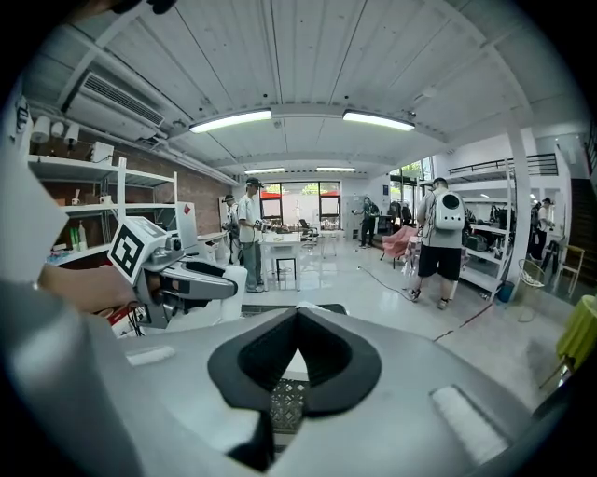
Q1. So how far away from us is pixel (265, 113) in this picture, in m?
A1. 1.41 m

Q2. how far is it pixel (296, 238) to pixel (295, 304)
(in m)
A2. 0.94 m

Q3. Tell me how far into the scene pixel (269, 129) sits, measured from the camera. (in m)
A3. 2.32 m

